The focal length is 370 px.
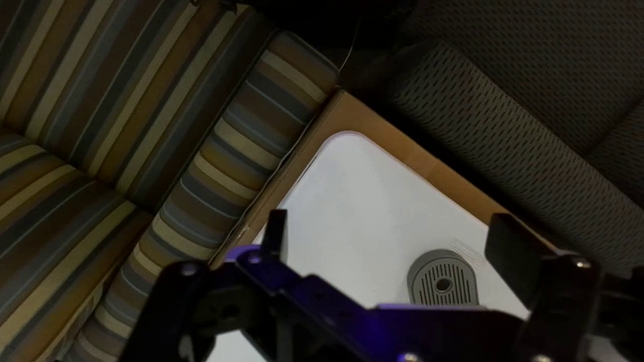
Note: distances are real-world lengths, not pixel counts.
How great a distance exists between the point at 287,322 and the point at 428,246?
1.875 ft

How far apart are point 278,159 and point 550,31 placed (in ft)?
2.173

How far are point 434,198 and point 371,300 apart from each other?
0.210 m

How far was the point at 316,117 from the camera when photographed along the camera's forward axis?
63.7cm

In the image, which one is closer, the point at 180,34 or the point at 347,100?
the point at 347,100

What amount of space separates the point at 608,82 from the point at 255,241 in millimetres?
858

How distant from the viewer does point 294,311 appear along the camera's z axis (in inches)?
3.47

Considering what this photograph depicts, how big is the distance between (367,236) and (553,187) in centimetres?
38.7

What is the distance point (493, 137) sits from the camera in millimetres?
676

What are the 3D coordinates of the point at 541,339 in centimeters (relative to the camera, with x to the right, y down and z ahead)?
(4.4, 3.2, 7.5)

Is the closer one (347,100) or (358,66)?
(347,100)

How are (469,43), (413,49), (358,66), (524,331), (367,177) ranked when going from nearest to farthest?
(524,331) < (367,177) < (413,49) < (469,43) < (358,66)

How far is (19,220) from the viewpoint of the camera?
0.651m

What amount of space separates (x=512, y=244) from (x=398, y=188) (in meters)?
0.462

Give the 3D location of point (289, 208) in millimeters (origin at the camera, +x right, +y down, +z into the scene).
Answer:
(-53, 42, 598)

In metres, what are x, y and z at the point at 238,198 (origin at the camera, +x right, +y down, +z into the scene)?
(-0.146, 0.027, 0.644)

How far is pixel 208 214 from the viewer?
642mm

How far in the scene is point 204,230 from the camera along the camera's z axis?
0.648m

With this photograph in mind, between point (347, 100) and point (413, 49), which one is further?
point (413, 49)

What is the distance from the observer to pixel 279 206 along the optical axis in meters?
0.604

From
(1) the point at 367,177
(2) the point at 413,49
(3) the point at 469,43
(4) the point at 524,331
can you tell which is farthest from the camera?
(3) the point at 469,43

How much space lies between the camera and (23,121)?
788 mm

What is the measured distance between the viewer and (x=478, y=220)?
628 mm
